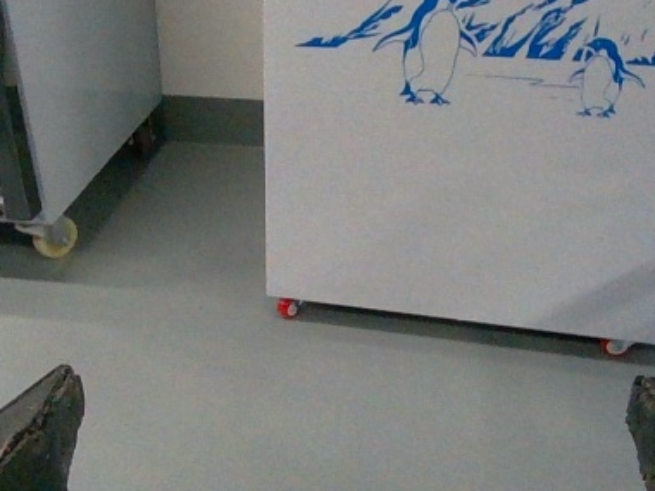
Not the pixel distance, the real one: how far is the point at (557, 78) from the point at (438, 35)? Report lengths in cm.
roughly 11.6 centimeters
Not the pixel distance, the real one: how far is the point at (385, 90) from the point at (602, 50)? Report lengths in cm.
roughly 19.9 centimeters
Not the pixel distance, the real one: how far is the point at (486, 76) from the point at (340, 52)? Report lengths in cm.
roughly 14.1 centimeters
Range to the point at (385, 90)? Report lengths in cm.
roughly 67.9 centimeters
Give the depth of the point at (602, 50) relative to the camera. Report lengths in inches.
roughly 25.1 inches
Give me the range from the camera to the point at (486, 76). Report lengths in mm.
roughly 654 millimeters
